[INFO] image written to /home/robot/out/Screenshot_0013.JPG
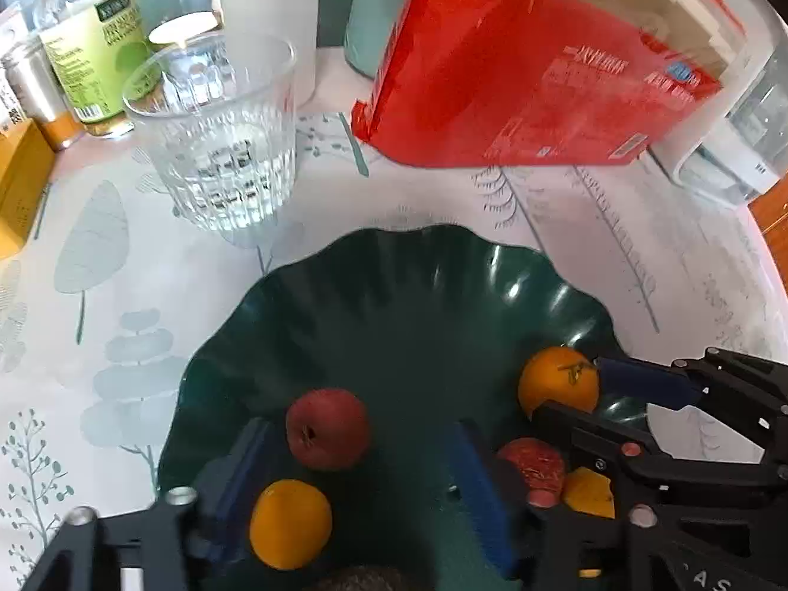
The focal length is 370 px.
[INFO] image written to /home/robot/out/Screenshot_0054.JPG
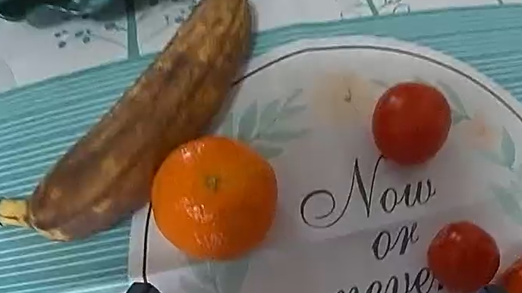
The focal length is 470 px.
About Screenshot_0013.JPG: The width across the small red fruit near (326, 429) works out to 31 mm.
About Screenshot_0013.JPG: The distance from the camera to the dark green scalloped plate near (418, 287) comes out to 170 mm.
